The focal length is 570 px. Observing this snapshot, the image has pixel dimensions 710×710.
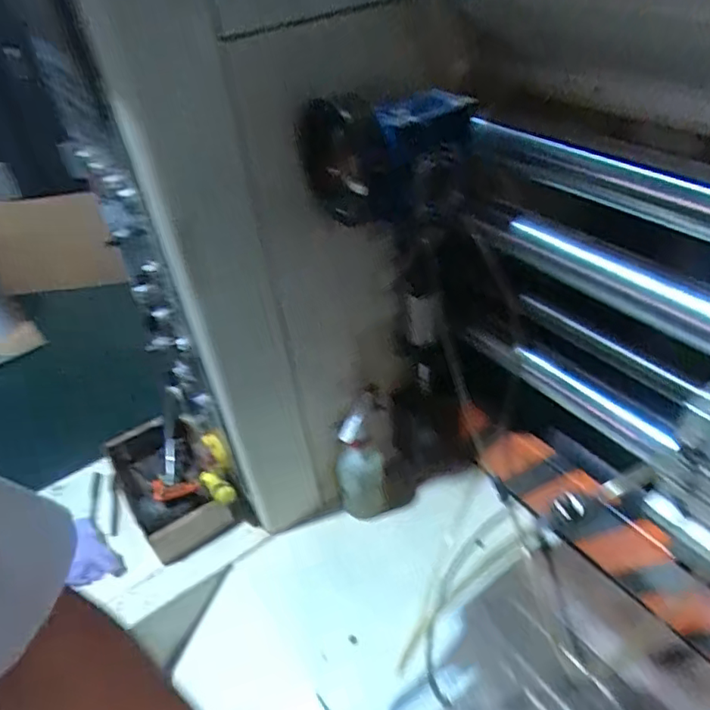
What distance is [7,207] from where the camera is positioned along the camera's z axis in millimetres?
2246

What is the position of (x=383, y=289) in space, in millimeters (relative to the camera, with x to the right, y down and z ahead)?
(37, -85, 737)

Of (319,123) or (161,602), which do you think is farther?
(161,602)

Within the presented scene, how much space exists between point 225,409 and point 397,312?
0.291m

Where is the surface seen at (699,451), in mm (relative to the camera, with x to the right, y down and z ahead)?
(279, 78, 458)

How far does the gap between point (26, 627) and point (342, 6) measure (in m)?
0.560

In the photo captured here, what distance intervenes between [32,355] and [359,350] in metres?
2.268

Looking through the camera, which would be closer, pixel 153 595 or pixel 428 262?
pixel 428 262

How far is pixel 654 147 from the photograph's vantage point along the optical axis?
0.644 metres

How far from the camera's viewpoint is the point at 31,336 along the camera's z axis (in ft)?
8.299

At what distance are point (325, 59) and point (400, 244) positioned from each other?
0.214m

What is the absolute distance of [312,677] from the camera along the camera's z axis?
2.395ft

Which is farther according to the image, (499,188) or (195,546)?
(195,546)

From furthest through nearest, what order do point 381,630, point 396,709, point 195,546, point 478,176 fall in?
point 195,546 → point 381,630 → point 396,709 → point 478,176

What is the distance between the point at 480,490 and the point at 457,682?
25.7 cm

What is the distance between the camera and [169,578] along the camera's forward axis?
85.6 cm

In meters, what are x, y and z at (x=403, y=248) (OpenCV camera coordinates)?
(0.058, -0.128, 0.681)

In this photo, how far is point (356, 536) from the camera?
2.871 feet

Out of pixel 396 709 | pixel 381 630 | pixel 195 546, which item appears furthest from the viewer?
pixel 195 546

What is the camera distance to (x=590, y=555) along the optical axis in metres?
0.768

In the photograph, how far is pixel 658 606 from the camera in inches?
28.70

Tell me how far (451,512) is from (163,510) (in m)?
0.440

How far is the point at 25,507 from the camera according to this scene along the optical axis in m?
0.282
